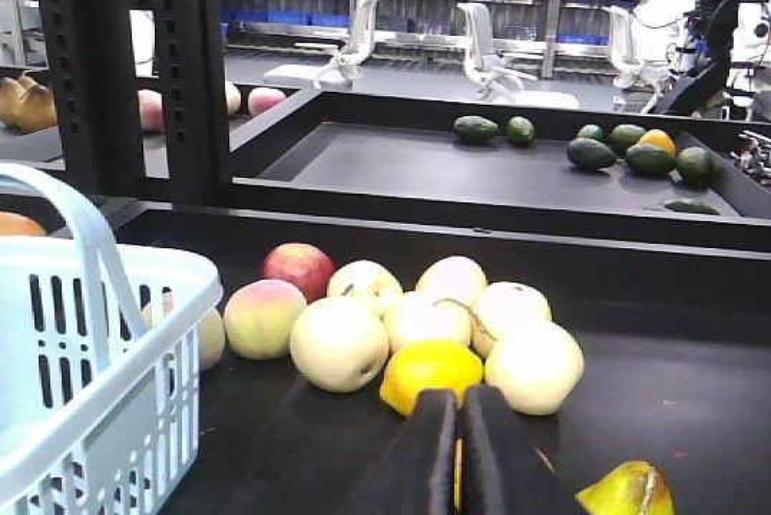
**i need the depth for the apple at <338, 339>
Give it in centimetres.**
60.2 cm

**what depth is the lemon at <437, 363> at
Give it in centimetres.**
58.6 cm

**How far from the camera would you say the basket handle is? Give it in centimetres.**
34.8 cm

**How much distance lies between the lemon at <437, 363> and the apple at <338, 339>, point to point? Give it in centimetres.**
8.8 cm

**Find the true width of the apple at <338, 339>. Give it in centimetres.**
8.4 cm

